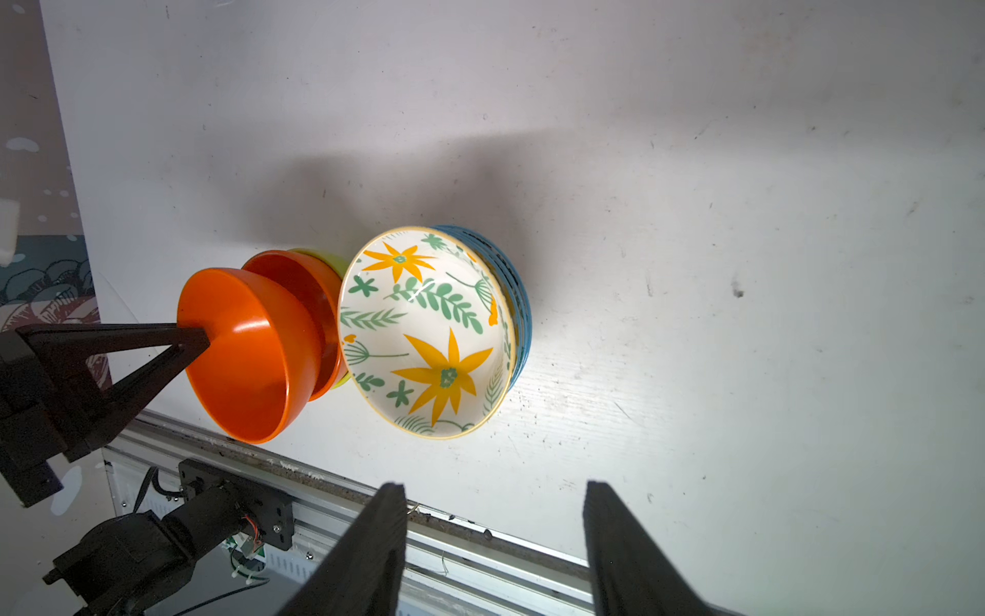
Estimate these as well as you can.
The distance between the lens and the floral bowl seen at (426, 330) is 25.8 cm.
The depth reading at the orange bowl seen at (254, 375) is 26.7 cm.
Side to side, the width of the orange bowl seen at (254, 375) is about 11.1 cm.
